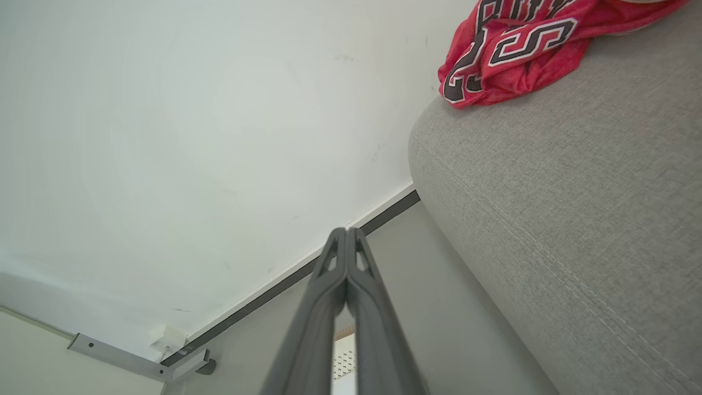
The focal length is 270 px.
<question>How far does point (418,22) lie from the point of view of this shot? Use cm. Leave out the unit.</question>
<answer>53.8</answer>
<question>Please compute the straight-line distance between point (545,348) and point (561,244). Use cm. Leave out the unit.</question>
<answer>8.4</answer>
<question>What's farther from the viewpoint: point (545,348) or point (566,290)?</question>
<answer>point (545,348)</answer>
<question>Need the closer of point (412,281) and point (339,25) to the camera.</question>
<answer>point (339,25)</answer>
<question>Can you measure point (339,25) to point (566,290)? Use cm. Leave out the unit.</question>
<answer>57.6</answer>
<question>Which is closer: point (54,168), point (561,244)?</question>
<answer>point (561,244)</answer>
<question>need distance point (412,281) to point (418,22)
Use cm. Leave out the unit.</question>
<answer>55.4</answer>
